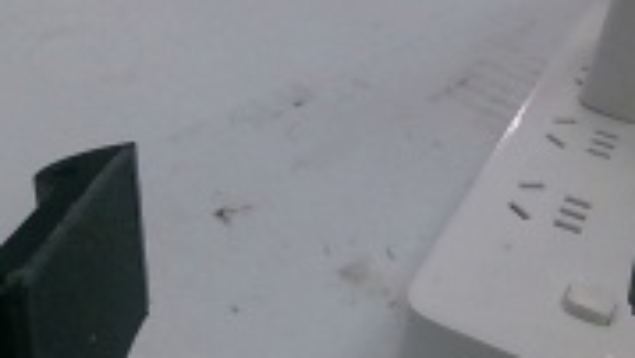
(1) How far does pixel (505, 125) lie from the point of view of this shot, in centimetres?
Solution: approximately 31.6cm
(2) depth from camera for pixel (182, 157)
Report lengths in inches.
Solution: approximately 11.4in
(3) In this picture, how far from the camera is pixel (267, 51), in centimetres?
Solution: approximately 35.6cm
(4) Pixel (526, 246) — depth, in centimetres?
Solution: approximately 21.4cm
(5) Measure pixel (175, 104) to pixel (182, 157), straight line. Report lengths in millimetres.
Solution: approximately 36mm
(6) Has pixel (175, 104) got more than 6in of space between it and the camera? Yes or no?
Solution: yes
